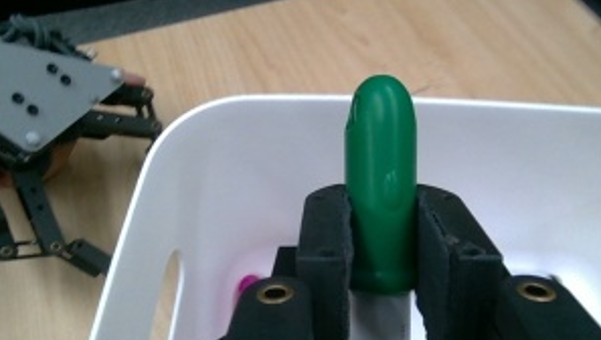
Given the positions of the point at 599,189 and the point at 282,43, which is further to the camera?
the point at 282,43

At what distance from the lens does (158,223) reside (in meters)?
0.170

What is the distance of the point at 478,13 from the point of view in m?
0.439

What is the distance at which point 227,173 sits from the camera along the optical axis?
208 millimetres

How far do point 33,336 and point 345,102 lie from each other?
0.237 m

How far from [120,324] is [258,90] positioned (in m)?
0.267

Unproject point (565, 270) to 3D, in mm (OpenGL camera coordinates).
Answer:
(174, -66, -271)

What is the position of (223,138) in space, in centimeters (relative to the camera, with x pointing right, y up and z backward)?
(-3.2, 1.3, -19.0)

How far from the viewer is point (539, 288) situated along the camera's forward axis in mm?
66

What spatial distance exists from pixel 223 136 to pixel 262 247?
4.22 inches

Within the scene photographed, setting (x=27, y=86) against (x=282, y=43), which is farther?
(x=282, y=43)

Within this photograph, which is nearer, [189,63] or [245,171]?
[245,171]

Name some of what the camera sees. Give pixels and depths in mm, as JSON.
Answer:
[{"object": "green-capped marker", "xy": [381, 191], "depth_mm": 94}]

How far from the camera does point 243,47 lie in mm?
409

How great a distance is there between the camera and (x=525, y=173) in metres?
0.209

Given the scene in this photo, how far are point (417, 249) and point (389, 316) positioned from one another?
0.016m

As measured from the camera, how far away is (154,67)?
0.395 meters

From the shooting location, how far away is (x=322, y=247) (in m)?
0.075
